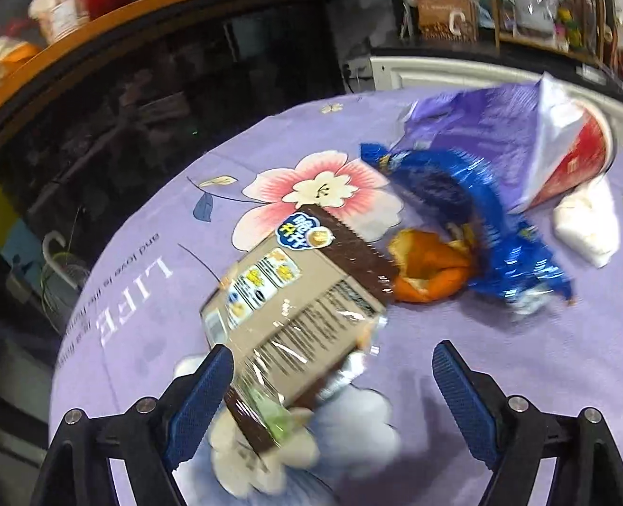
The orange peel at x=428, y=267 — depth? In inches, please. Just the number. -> 6.2
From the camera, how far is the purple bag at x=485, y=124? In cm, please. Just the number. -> 14.3
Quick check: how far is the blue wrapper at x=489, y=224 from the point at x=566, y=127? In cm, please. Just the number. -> 7.9
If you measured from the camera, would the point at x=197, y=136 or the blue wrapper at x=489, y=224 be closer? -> blue wrapper at x=489, y=224
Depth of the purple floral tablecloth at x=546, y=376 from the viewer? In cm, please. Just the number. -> 10.8
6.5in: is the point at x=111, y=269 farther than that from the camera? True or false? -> true
